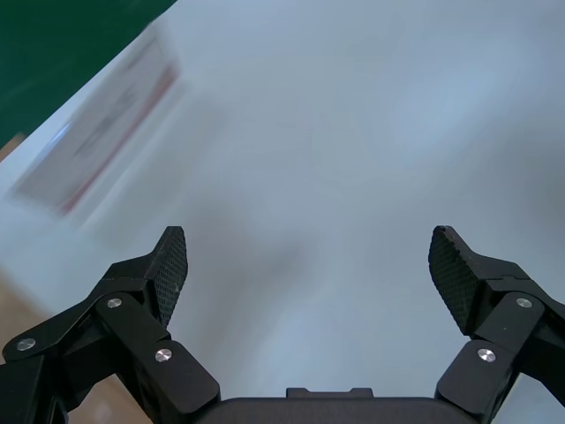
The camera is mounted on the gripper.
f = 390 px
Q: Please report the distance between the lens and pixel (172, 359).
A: 8.3cm
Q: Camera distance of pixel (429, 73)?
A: 48.0cm
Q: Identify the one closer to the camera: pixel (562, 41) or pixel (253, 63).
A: Pixel (253, 63)
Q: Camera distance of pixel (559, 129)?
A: 50.0cm
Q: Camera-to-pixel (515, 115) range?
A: 49.2cm
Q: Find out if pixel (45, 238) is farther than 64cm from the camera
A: No
